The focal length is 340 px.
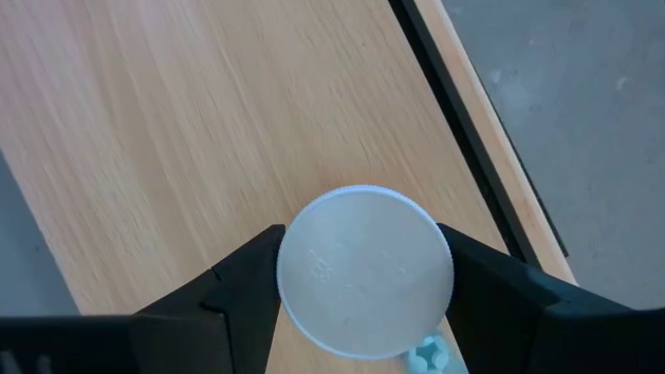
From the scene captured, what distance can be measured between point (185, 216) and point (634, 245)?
1.275 m

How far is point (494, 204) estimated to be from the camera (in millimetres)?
185

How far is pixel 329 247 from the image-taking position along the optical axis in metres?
0.084

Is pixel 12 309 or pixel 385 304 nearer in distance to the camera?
pixel 385 304

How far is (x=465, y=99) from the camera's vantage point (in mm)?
194

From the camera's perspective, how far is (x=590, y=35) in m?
0.981

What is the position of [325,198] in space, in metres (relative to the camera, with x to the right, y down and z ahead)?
(-0.002, 0.003, 0.084)

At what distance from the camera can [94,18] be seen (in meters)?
0.161

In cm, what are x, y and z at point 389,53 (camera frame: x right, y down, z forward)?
(2.7, -6.3, 16.0)

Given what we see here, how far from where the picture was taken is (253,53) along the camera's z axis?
161 mm

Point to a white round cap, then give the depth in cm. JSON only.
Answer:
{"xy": [365, 269], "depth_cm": 8.4}

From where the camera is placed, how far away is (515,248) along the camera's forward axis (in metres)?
0.191

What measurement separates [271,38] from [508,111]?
991 mm

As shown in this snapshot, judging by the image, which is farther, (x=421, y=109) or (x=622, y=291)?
(x=622, y=291)

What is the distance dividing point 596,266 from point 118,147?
1239mm

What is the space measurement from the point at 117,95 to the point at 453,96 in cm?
17.1

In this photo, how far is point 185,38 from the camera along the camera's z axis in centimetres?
16.1

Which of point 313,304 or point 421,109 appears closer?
point 313,304
